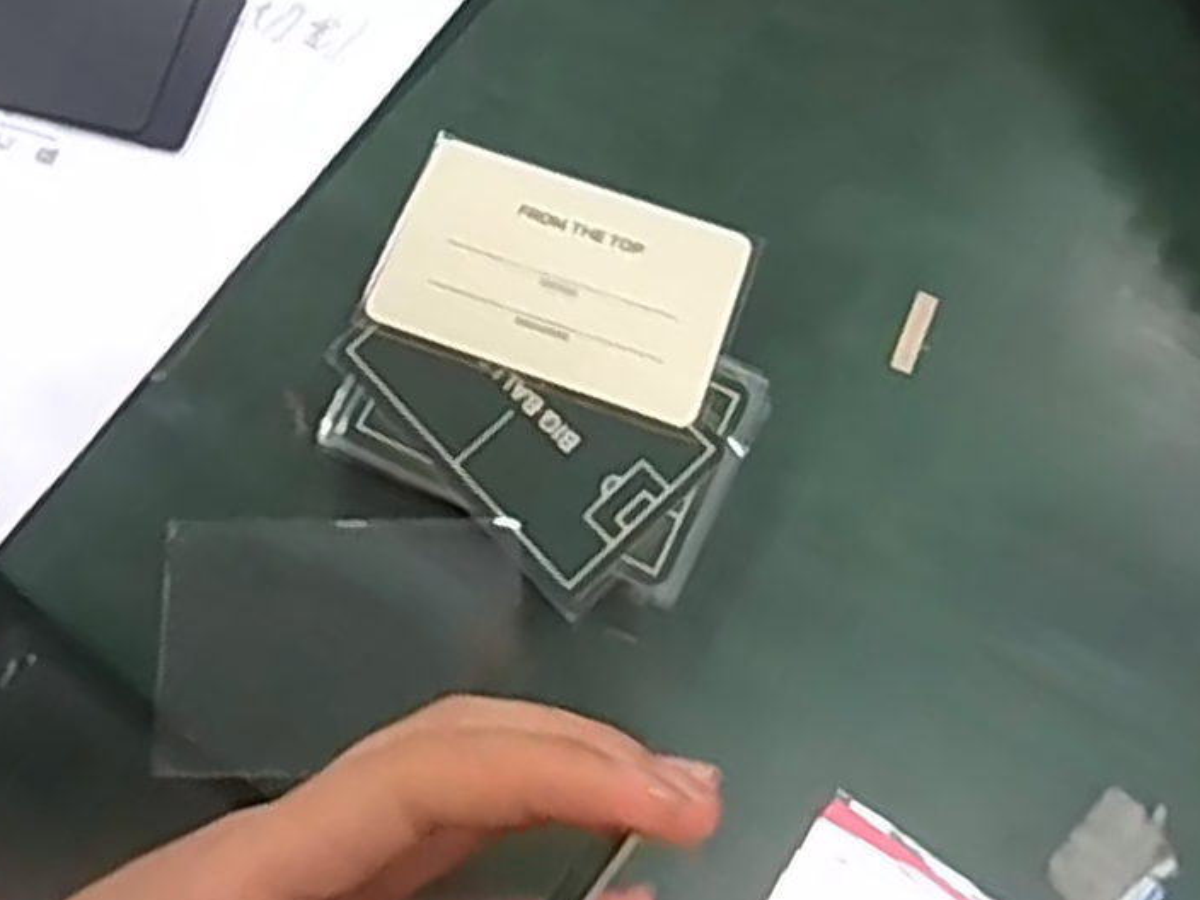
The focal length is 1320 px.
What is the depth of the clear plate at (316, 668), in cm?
30.5
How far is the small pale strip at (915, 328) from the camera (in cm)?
33.6
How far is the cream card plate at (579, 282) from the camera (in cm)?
32.7
